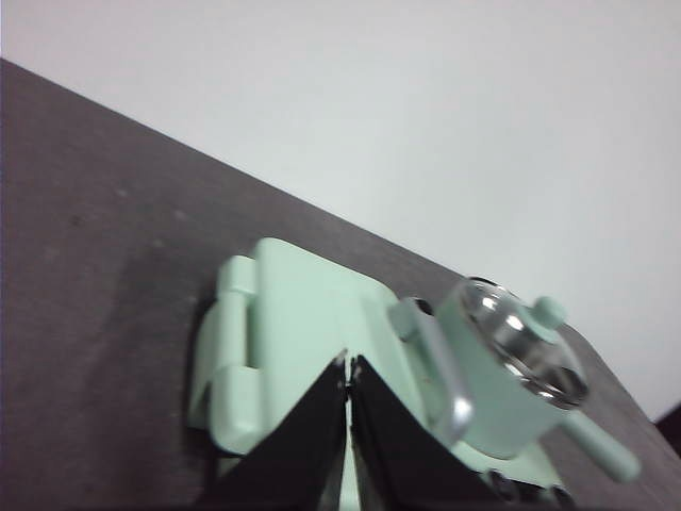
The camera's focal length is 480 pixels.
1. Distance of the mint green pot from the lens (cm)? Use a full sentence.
The mint green pot sits 42.3 centimeters from the camera.
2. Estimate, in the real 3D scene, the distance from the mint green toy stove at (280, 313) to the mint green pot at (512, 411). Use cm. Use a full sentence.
The direct distance between the mint green toy stove at (280, 313) and the mint green pot at (512, 411) works out to 22.2 centimeters.
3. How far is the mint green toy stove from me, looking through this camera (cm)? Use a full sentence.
The depth of the mint green toy stove is 37.3 centimeters.
